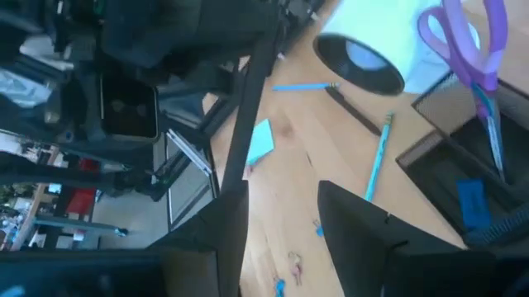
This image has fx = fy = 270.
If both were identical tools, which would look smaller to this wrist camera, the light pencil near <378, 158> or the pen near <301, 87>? the pen
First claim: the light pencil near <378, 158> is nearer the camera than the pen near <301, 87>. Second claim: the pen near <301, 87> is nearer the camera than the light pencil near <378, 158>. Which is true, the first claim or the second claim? the first claim
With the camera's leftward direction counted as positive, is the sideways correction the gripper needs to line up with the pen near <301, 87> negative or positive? negative
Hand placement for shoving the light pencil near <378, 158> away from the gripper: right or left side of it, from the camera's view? left
